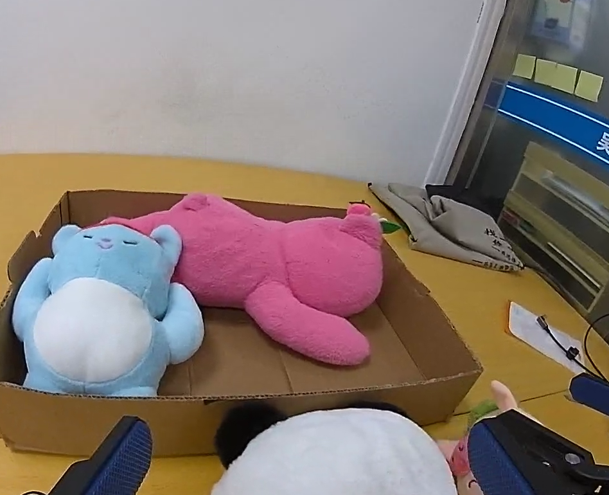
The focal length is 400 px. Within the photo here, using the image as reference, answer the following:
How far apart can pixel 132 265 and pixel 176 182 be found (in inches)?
20.31

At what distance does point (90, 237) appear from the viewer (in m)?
0.307

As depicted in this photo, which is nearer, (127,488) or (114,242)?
(127,488)

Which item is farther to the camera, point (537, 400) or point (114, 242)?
point (537, 400)

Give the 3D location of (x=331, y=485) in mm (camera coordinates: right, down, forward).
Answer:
(14, 121, 176)

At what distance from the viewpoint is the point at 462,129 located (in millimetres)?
1099

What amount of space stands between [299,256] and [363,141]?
2.352 feet

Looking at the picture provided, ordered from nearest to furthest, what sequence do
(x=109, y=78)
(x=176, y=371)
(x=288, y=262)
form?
(x=176, y=371) → (x=288, y=262) → (x=109, y=78)

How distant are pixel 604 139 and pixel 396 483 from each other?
3.091 ft

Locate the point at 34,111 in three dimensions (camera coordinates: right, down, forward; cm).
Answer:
(-63.4, -35.0, 74.7)

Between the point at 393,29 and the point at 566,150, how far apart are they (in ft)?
1.765

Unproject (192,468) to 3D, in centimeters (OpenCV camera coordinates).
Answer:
(-9.0, 17.0, 26.7)

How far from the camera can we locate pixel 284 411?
0.264m

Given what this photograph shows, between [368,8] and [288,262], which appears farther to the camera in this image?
[368,8]

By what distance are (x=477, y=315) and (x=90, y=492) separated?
2.086 ft

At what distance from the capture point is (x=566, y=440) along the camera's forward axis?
0.122 meters

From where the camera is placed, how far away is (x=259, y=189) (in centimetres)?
84.5

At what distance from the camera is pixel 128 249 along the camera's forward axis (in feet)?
1.017

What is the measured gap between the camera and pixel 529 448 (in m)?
0.130

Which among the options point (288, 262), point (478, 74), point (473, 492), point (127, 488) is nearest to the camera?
point (127, 488)

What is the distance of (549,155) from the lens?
891 mm

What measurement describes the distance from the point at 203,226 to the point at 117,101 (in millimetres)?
625

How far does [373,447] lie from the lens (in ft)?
0.649
